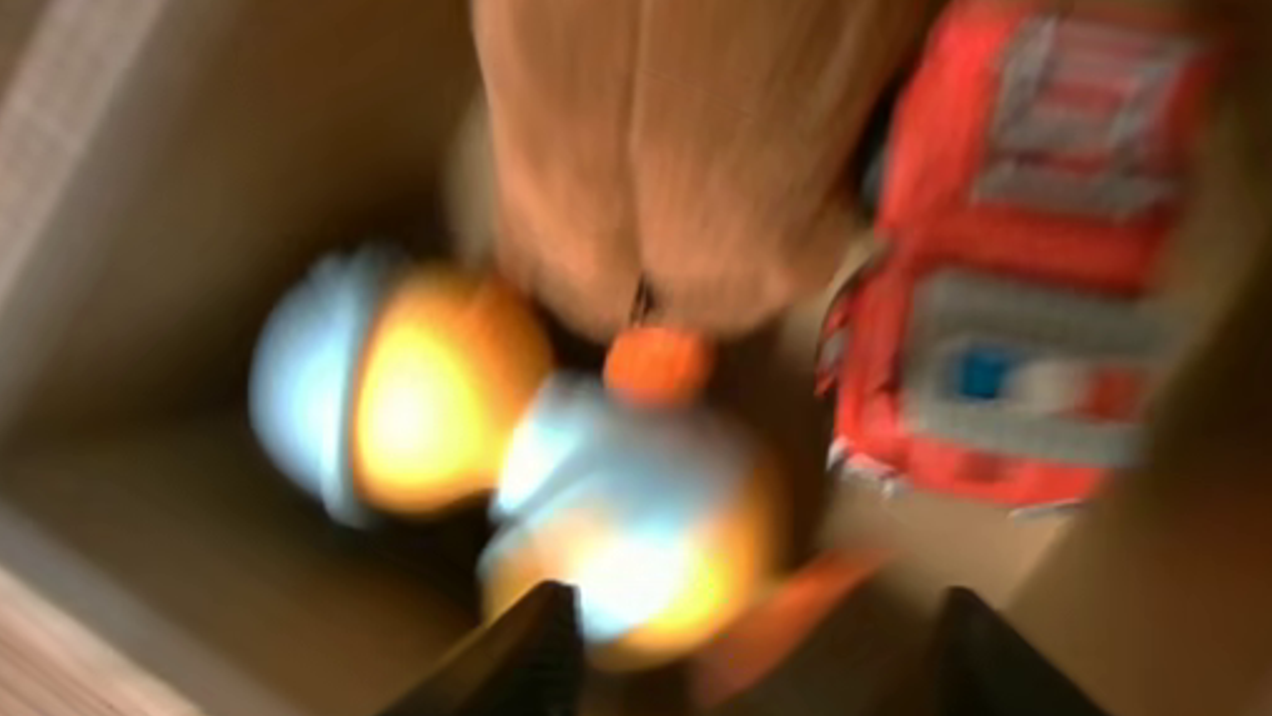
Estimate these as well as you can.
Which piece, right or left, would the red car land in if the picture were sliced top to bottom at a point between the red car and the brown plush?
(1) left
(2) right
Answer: 2
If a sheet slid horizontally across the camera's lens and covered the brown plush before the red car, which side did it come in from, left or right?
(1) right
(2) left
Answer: 2
